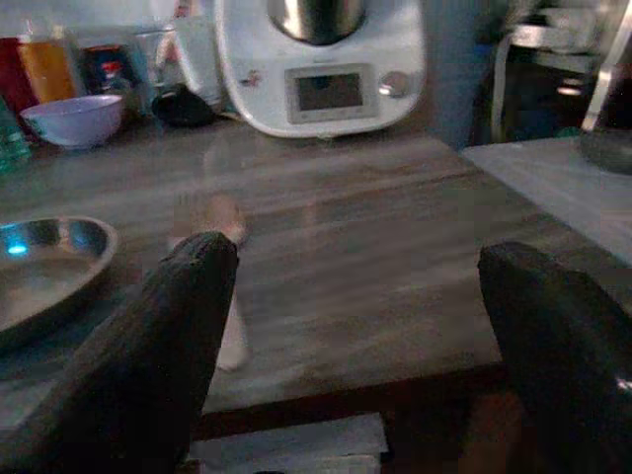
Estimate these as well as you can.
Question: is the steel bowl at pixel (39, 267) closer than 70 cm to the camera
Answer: Yes.

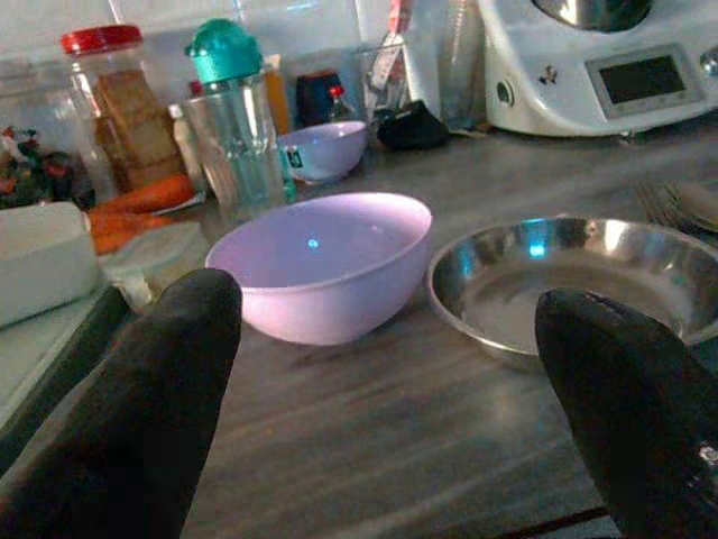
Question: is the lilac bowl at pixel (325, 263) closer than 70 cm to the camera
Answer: Yes.

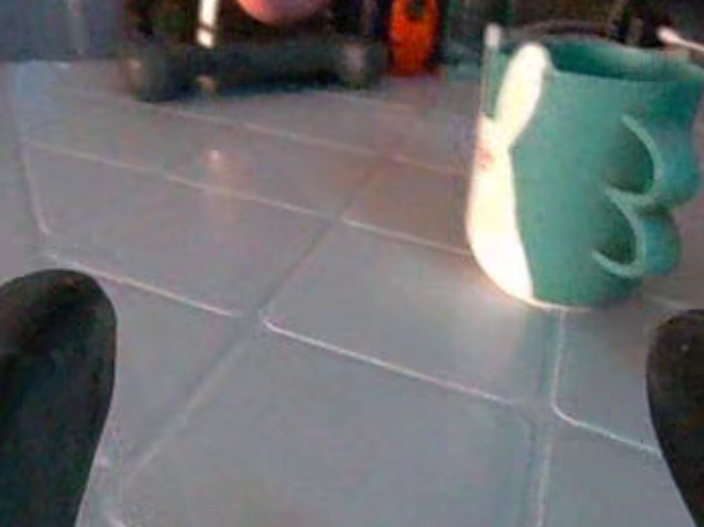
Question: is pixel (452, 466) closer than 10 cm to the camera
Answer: No.

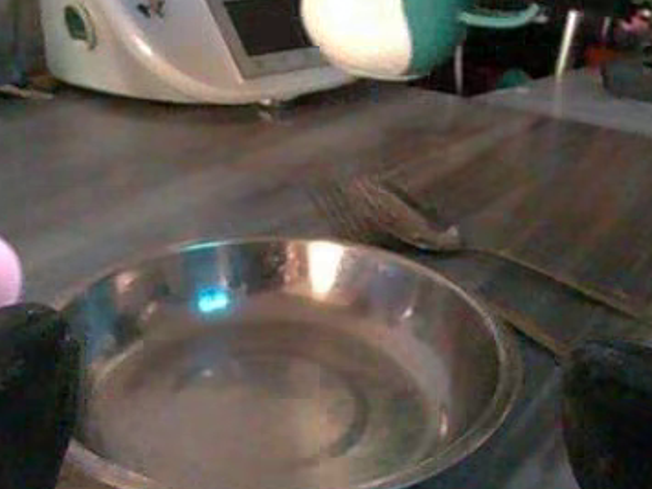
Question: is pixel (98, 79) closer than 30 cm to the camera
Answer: No.

